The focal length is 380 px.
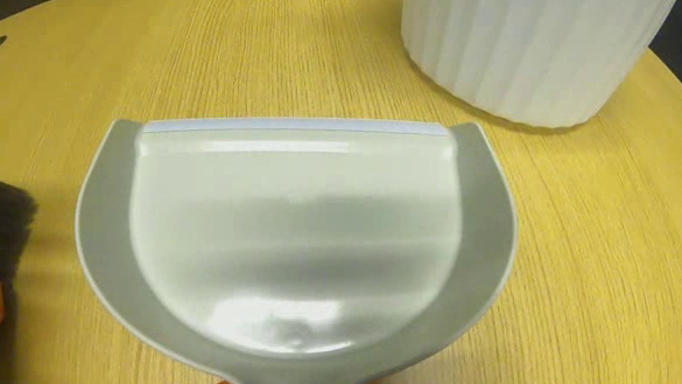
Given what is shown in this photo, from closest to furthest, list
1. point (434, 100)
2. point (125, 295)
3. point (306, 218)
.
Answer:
point (125, 295), point (306, 218), point (434, 100)

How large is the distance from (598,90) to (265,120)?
216 millimetres

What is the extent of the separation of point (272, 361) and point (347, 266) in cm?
5.8

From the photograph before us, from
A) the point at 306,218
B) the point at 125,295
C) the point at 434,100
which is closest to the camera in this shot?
the point at 125,295

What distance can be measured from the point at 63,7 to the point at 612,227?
0.62 meters

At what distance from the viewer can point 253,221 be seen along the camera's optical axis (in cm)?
17.0

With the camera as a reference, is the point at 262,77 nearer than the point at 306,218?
No

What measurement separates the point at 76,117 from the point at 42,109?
0.158 ft

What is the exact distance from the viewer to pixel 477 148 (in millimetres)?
185

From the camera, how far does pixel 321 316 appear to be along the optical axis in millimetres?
153

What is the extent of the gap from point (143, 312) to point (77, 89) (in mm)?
233

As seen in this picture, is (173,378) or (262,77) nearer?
(173,378)

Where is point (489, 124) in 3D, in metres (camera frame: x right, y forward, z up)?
(0.102, 0.239, 0.053)

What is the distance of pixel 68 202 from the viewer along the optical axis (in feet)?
0.61

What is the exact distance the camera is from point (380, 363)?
125 millimetres

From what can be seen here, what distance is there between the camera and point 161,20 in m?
0.29

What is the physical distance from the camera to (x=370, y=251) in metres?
0.17

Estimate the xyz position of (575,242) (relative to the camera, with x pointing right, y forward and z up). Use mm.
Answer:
(145, 194, -32)

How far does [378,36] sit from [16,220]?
312 mm

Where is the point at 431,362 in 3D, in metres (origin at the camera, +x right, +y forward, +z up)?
(0.046, 0.158, -0.090)

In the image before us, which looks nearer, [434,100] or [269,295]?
[269,295]

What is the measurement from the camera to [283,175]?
181 millimetres

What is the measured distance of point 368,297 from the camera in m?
0.16
